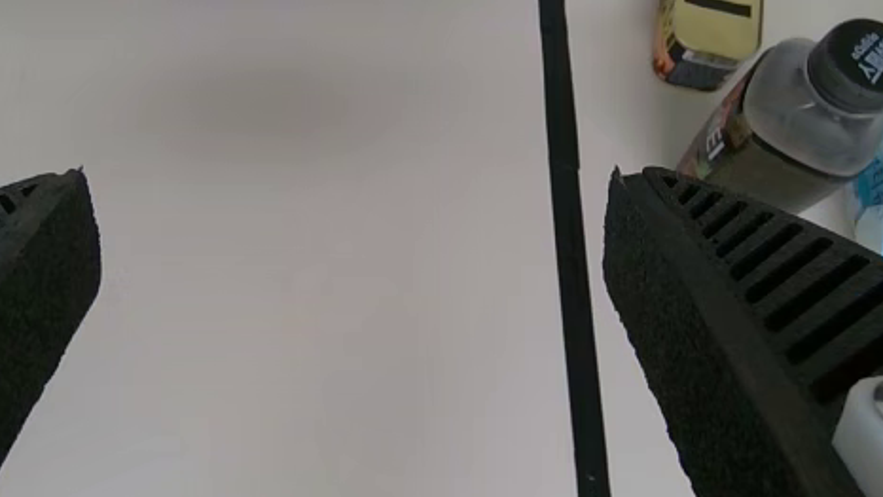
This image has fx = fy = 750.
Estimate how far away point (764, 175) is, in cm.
36.6
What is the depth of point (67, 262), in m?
0.103
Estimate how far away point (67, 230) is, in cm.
10.3
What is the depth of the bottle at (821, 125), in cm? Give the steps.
Physical span ~ 6.7 cm
Edges: (751, 71), (869, 163)
Span in pixels = sqrt((869 - 751)**2 + (163 - 71)**2) = 150 px
Depth = focal length * physical span / span in pixels = 750 * 6.7 / 150 = 33.5 cm
